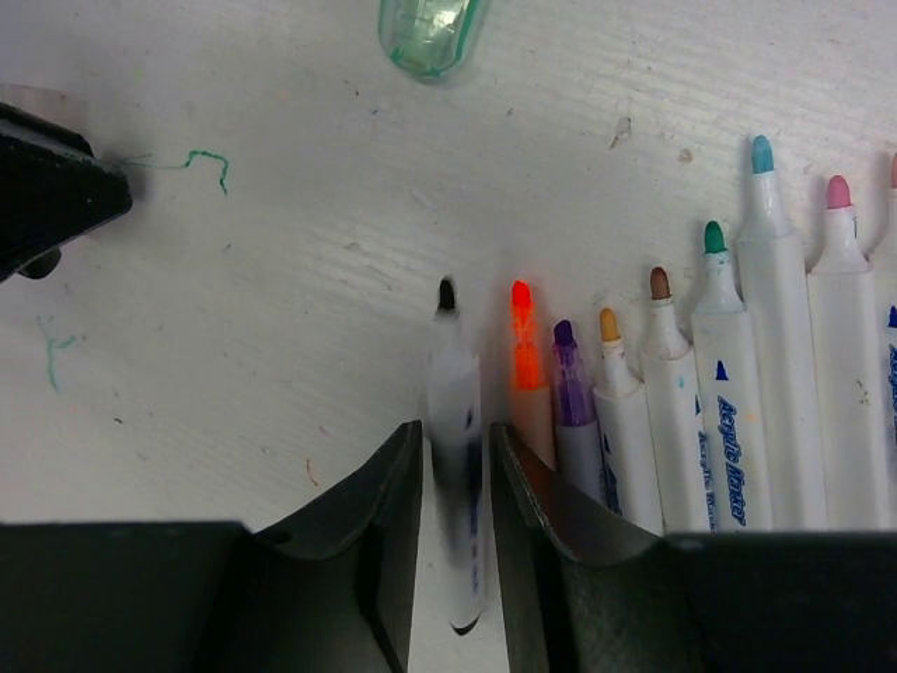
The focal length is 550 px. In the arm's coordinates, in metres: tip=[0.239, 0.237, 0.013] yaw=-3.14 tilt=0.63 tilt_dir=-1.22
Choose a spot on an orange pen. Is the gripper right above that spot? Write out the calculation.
Orange pen: pixel (530, 391)
Going straight down, the gripper lands at: (454, 411)
Gap right in the picture ≈ 0.020 m
Gap up in the picture ≈ 0.009 m
Picture right, in the arm's axes = (cos(yaw), sin(yaw)) = (cos(-3.14), sin(-3.14)) = (-1.000, -0.002)
Picture up, in the arm's axes = (-sin(yaw), cos(yaw)) = (0.002, -1.000)
Move = gap right · picture right + gap up · picture up = 0.020 · (-1.000, -0.002) + 0.009 · (0.002, -1.000) = (-0.020, -0.009) m
Goal = tip + move = (0.239, 0.237) + (-0.020, -0.009) = (0.219, 0.228) m
Length of the move = √((-0.020)² + (-0.009)²) = 0.022 m
Lined up (within 0.02 m)? 0.022 ≥ 0.02, so no
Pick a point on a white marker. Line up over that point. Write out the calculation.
White marker: pixel (721, 321)
Going straight down, the gripper lands at: (454, 411)
Gap right in the picture ≈ 0.062 m
Gap up in the picture ≈ 0.030 m
Picture right, in the arm's axes = (cos(yaw), sin(yaw)) = (cos(-3.14), sin(-3.14)) = (-1.000, -0.002)
Picture up, in the arm's axes = (-sin(yaw), cos(yaw)) = (0.002, -1.000)
Move = gap right · picture right + gap up · picture up = 0.062 · (-1.000, -0.002) + 0.030 · (0.002, -1.000) = (-0.062, -0.030) m
Goal = tip + move = (0.239, 0.237) + (-0.062, -0.030) = (0.177, 0.207) m
Length of the move = √((-0.062)² + (-0.030)²) = 0.069 m
Lined up before moving (within 0.02 m)? 0.069 ≥ 0.02, so no
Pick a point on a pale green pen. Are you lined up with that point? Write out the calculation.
Pale green pen: pixel (425, 34)
Going straight down, the gripper lands at: (454, 411)
Gap right in the picture ≈ -0.008 m
Gap up in the picture ≈ 0.093 m
Picture right, in the arm's axes = (cos(yaw), sin(yaw)) = (cos(-3.14), sin(-3.14)) = (-1.000, -0.002)
Picture up, in the arm's axes = (-sin(yaw), cos(yaw)) = (0.002, -1.000)
Move = gap right · picture right + gap up · picture up = -0.008 · (-1.000, -0.002) + 0.093 · (0.002, -1.000) = (0.008, -0.093) m
Goal = tip + move = (0.239, 0.237) + (0.008, -0.093) = (0.247, 0.144) m
Length of the move = √(0.008² + (-0.093)²) = 0.093 m
Lined up (within 0.02 m)? 0.093 ≥ 0.02, so no
